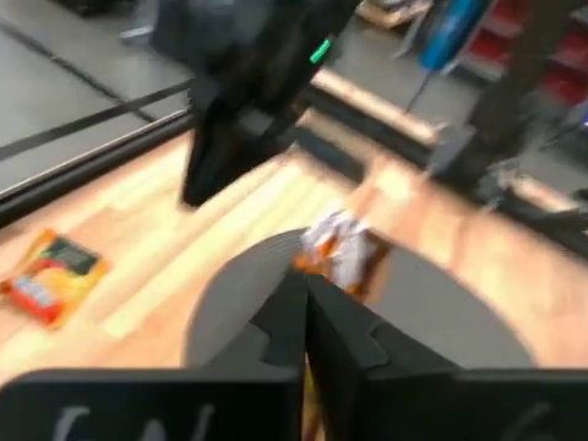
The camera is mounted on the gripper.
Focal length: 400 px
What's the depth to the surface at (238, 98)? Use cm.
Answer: Roughly 24.7 cm.
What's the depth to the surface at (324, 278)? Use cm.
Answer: Roughly 10.1 cm.
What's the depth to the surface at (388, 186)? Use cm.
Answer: Roughly 60.6 cm.
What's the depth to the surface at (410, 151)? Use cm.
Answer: Roughly 68.2 cm.
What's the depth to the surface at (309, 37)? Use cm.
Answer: Roughly 23.9 cm.
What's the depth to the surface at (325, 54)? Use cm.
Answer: Roughly 25.4 cm.
